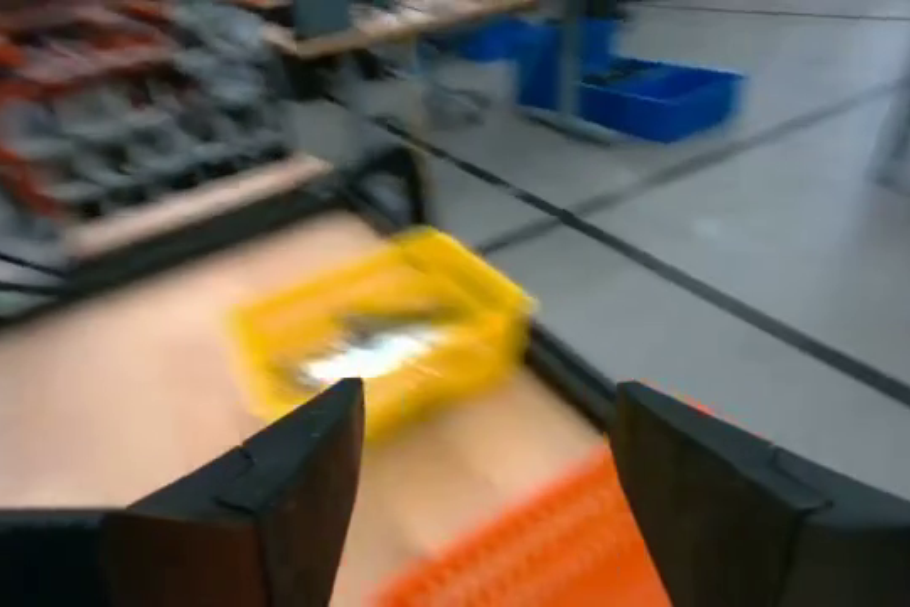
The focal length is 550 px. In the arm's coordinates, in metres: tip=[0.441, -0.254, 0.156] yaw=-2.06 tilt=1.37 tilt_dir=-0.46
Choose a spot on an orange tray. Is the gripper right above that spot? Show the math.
Orange tray: at (560, 557)
Going straight down, the gripper lands: below the picture
Offset right in the picture ~ 0.023 m
Offset up in the picture ~ 0.045 m
Picture right, in the arm's axes = (cos(yaw), sin(yaw)) = (cos(-2.06), sin(-2.06)) = (-0.470, -0.883)
Picture up, in the arm's axes = (-sin(yaw), cos(yaw)) = (0.883, -0.470)
Move = offset right * picture right + offset up * picture up = 0.023 * (-0.470, -0.883) + 0.045 * (0.883, -0.470) = (0.029, -0.041) m
New position = tip + move = (0.441, -0.254) + (0.029, -0.041) = (0.470, -0.295) m
Distance to move = sqrt(0.029**2 + (-0.041)**2) = 0.050 m
Lined up (within 0.02 m)? 0.050 >= 0.02, so no
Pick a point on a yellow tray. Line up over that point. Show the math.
Yellow tray: at (425, 272)
Going straight down, the gripper lands: below the picture
Offset right in the picture ~ -0.029 m
Offset up in the picture ~ 0.253 m
Picture right, in the arm's axes = (cos(yaw), sin(yaw)) = (cos(-2.06), sin(-2.06)) = (-0.470, -0.883)
Picture up, in the arm's axes = (-sin(yaw), cos(yaw)) = (0.883, -0.470)
Move = offset right * picture right + offset up * picture up = -0.029 * (-0.470, -0.883) + 0.253 * (0.883, -0.470) = (0.237, -0.093) m
New position = tip + move = (0.441, -0.254) + (0.237, -0.093) = (0.678, -0.347) m
Distance to move = sqrt(0.237**2 + (-0.093)**2) = 0.255 m
Lined up before the move (within 0.02 m)? 0.255 >= 0.02, so no
